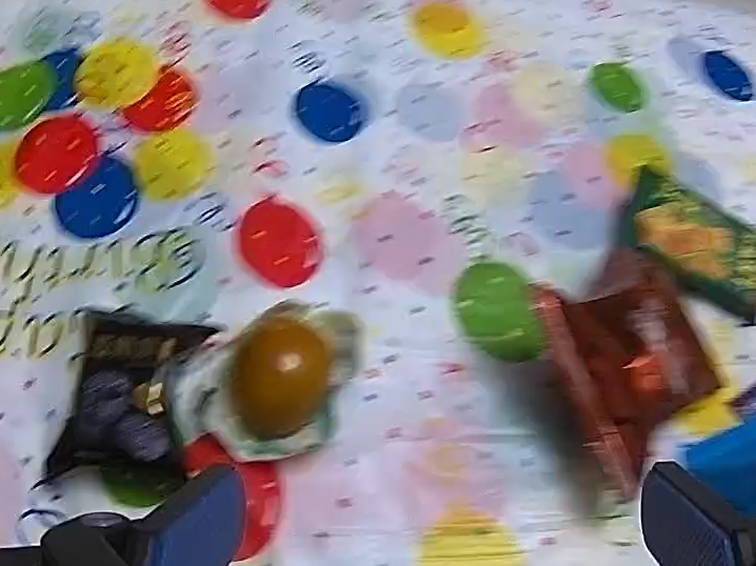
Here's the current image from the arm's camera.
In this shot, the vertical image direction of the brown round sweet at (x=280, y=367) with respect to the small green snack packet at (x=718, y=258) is down.
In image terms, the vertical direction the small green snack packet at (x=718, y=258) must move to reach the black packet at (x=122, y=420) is down.
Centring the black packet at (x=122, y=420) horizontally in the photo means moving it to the right.
